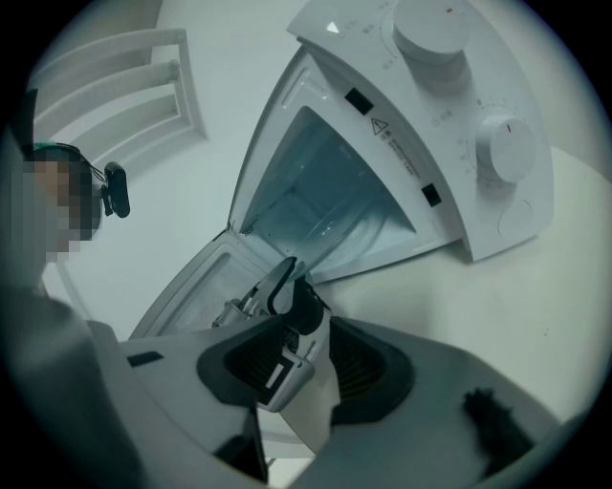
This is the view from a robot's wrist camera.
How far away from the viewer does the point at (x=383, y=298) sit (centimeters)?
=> approximately 18.1cm
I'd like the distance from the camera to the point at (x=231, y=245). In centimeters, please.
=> approximately 29.1cm
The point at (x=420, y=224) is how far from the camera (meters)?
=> approximately 0.131m
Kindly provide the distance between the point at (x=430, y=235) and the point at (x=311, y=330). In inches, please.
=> approximately 6.4in
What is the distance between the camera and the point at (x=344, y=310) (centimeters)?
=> approximately 22.4cm
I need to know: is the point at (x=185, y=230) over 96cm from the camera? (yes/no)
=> no
